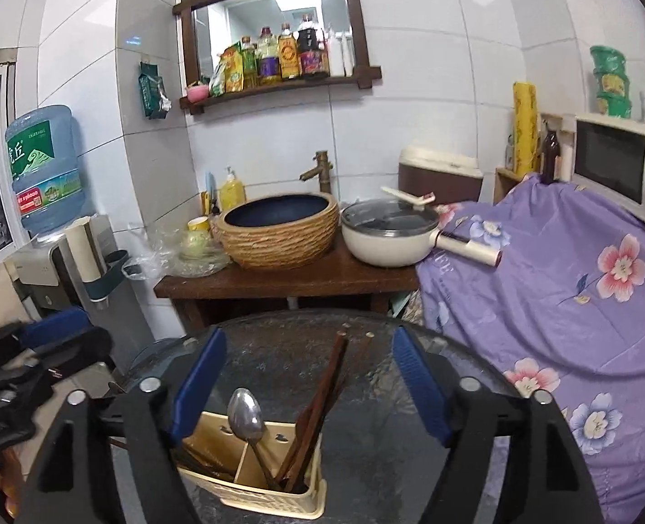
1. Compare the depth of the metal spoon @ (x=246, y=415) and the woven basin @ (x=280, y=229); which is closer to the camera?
The metal spoon
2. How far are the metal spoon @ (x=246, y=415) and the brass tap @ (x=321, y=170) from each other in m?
0.872 m
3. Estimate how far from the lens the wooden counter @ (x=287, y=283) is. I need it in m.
0.741 m
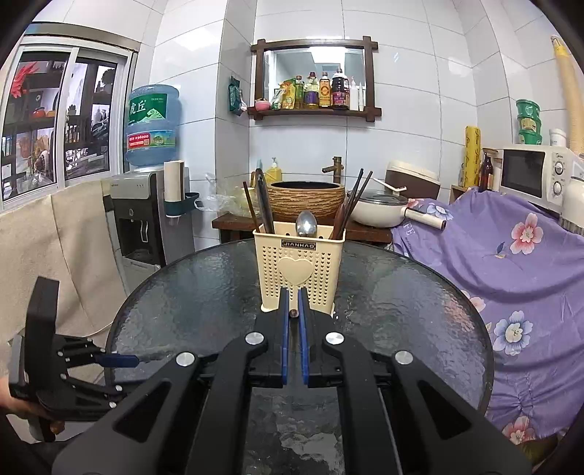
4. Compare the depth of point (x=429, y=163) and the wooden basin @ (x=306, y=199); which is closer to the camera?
The wooden basin @ (x=306, y=199)
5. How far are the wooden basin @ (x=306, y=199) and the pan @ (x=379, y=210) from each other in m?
0.303 m
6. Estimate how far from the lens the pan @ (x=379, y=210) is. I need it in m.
0.846 m
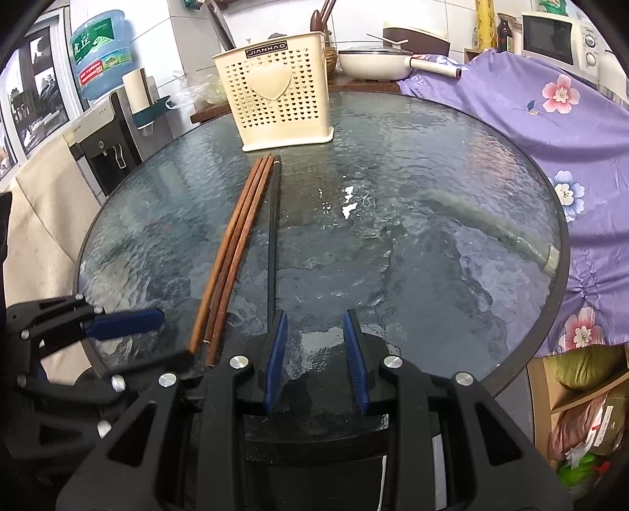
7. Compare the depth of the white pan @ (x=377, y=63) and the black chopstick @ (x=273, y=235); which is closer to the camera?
The black chopstick
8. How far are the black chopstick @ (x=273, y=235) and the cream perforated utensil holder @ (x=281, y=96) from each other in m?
0.200 m
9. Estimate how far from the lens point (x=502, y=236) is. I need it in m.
0.159 m
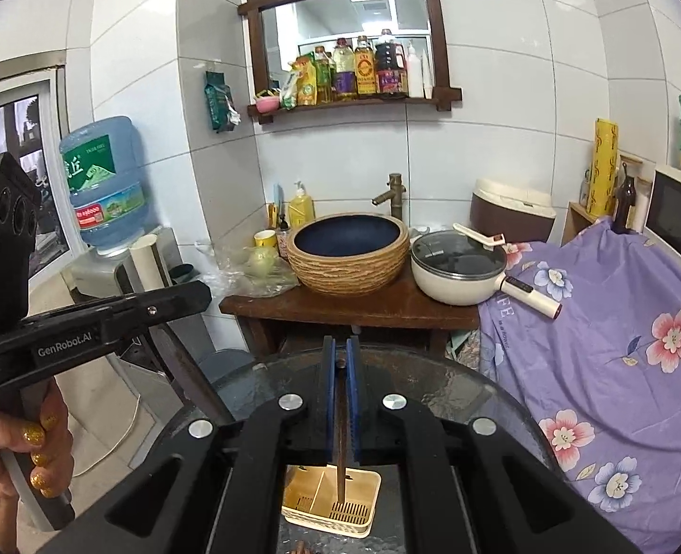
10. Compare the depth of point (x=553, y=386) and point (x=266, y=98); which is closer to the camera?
Point (x=553, y=386)
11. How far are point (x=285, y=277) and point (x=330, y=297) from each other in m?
0.166 m
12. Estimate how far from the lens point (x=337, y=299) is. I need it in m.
0.865 m
